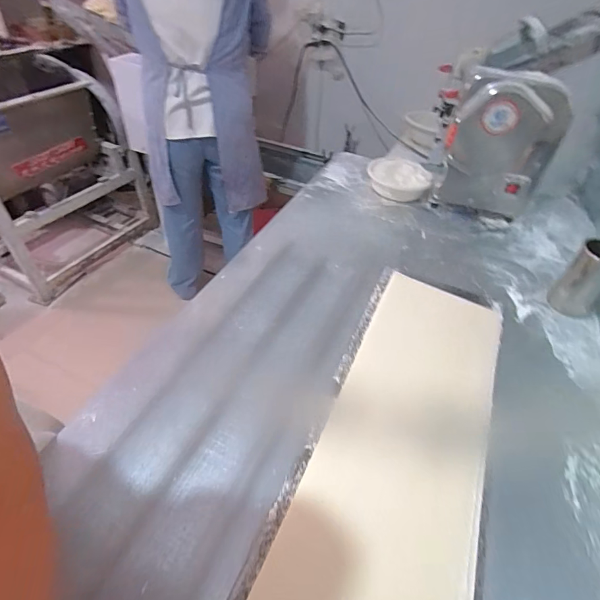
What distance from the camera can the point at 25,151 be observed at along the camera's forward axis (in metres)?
1.625

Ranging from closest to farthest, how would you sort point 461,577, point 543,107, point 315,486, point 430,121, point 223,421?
point 461,577
point 315,486
point 223,421
point 543,107
point 430,121

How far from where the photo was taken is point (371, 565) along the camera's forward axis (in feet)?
1.456

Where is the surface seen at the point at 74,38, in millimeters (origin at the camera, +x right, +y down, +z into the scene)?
(-1136, -1325, 1997)

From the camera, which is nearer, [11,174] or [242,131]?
[242,131]

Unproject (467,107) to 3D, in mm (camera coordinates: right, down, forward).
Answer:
(417, -478, 942)

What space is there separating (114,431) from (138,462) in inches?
2.48

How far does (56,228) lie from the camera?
2.200 metres

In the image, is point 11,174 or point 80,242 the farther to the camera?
point 80,242

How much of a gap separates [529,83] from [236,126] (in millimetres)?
878

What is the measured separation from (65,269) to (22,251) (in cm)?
22.9

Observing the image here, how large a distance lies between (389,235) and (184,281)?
1.174 m

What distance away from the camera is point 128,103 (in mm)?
1689

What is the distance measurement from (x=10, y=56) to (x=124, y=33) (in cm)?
54.4

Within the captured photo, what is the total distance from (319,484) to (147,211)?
80.47 inches

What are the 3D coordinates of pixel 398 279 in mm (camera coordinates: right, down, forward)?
(208, -43, 812)

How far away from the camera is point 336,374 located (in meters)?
0.679

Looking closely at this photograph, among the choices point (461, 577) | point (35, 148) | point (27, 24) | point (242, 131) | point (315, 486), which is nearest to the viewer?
point (461, 577)

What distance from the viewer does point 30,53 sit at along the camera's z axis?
1660mm

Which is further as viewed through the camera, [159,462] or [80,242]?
[80,242]

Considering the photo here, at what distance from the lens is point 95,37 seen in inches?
63.88

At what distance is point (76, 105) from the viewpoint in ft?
5.639

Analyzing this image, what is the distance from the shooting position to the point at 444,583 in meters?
0.426
